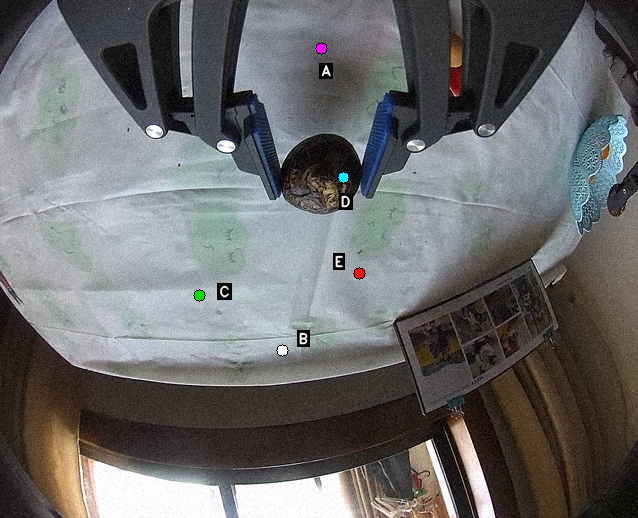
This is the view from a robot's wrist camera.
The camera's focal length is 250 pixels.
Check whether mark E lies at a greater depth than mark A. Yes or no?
yes
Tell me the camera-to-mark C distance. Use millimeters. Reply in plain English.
197 millimeters.
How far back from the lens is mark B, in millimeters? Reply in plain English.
296 millimeters.
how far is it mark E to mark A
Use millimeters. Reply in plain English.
About 184 millimeters, straight-line.
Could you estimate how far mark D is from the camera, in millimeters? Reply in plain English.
Mark D sits about 107 millimeters away.
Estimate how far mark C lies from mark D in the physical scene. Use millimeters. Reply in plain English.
My estimate is 165 millimeters.
